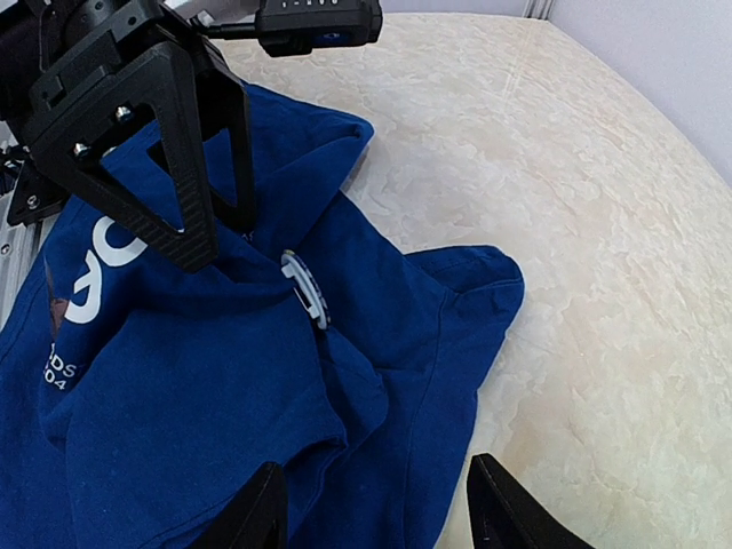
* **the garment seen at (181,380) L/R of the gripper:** left
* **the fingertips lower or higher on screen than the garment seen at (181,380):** lower
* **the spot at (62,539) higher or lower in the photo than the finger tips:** lower
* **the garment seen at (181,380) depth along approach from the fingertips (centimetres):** 4
